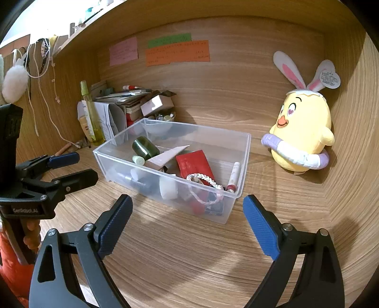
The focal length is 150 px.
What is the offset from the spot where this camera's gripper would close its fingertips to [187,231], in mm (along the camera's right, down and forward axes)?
(-1, 68, 60)

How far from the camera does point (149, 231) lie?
0.191 metres

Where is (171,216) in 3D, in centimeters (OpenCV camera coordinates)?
(-2.3, 9.1, 21.1)

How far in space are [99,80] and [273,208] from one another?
28.37 inches

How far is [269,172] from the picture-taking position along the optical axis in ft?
0.906

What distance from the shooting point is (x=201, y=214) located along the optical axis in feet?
0.659

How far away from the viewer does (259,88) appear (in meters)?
0.312

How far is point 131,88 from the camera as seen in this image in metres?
0.439

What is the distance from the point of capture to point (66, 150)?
41.1 cm

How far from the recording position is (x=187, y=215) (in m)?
0.213

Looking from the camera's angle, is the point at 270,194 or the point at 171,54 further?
the point at 171,54

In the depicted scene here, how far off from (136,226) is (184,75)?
1.284 feet

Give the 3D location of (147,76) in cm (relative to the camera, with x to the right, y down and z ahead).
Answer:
(-12.7, -26.6, 41.4)

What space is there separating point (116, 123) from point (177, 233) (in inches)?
13.34

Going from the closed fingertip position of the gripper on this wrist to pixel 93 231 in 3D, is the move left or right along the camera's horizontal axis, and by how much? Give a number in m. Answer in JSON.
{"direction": "left", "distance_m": 0.055}

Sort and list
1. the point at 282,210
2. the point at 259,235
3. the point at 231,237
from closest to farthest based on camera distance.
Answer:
1. the point at 259,235
2. the point at 231,237
3. the point at 282,210

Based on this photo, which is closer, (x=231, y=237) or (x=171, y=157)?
(x=231, y=237)

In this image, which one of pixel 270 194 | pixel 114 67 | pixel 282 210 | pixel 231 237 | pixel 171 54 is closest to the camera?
pixel 231 237

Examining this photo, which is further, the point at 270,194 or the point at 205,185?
the point at 270,194

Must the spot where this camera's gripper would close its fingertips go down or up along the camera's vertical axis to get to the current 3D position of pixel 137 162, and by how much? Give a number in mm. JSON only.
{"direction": "up", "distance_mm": 29}

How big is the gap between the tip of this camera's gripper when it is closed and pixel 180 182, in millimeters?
46

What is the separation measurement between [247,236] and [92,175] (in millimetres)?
211

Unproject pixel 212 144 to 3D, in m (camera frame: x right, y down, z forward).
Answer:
(0.055, -0.029, 0.307)

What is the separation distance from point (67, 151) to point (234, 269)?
58.8 cm

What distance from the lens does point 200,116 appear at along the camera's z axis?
1.400 ft

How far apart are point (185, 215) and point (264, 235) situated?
15.5cm

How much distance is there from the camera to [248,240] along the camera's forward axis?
167mm
